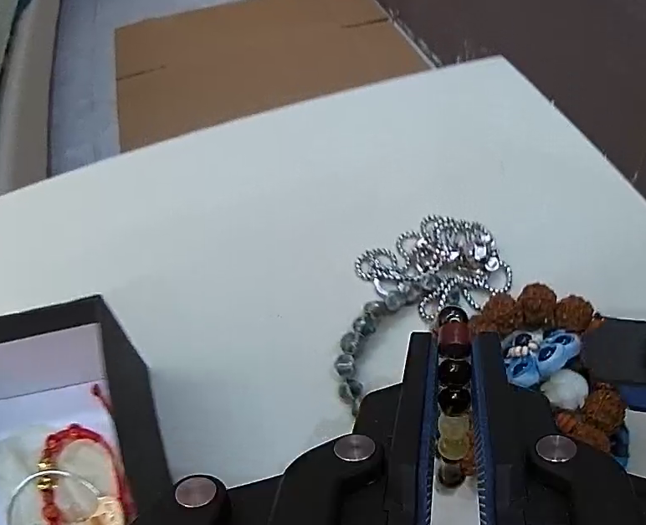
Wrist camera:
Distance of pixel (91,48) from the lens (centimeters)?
114.6 cm.

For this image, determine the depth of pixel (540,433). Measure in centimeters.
8.2 cm.

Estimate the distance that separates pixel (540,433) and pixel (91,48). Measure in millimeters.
1363 mm.

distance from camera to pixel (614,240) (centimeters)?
24.7 cm.

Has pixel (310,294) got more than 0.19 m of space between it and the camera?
Yes.

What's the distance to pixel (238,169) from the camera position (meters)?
0.281 m.

